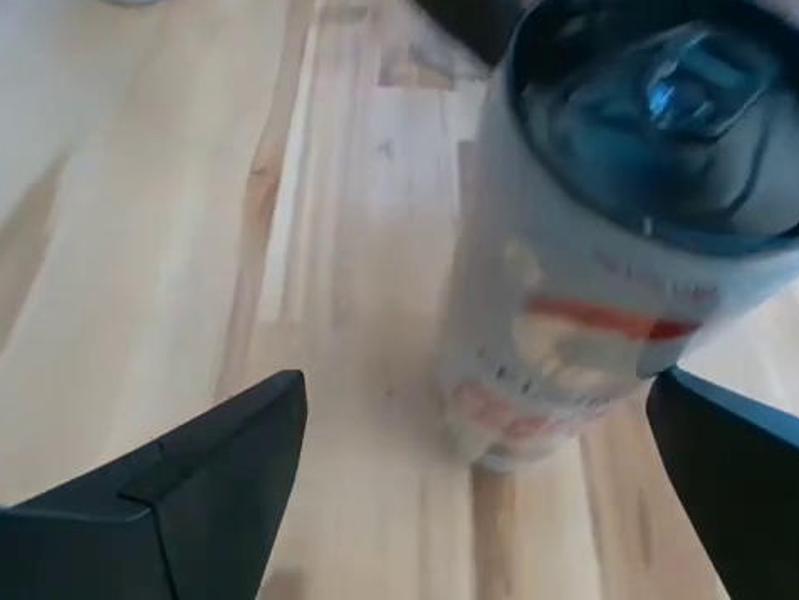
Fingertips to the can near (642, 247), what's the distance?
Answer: 4.4 cm
